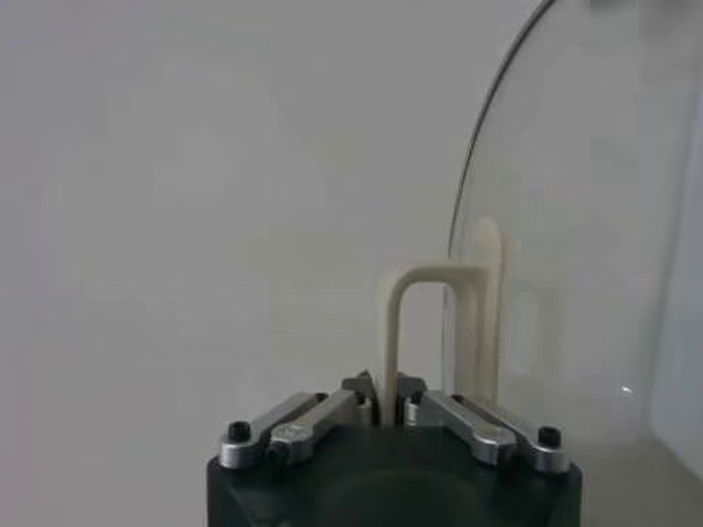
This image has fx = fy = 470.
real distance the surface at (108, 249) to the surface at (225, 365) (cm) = 19.5
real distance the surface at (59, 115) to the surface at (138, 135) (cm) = 9.4
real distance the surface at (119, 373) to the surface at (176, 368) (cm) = 7.4
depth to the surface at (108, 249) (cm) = 56.2
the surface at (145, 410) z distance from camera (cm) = 59.1
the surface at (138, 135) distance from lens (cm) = 53.9
